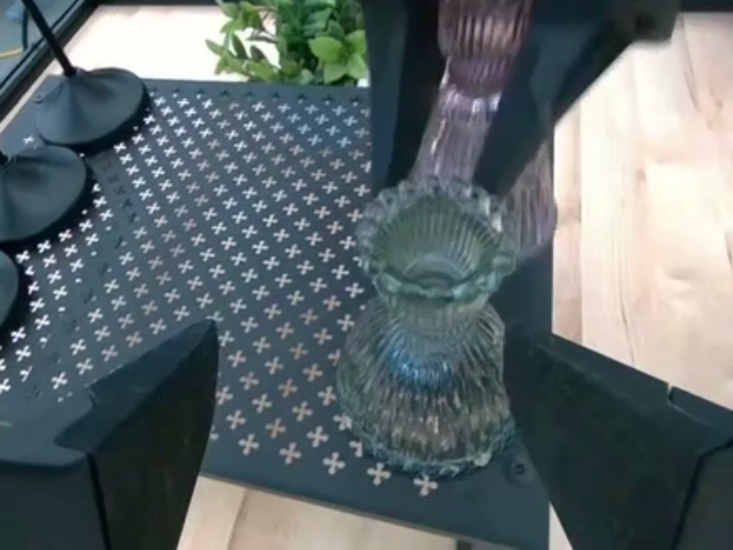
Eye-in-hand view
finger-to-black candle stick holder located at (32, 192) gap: 23.7 cm
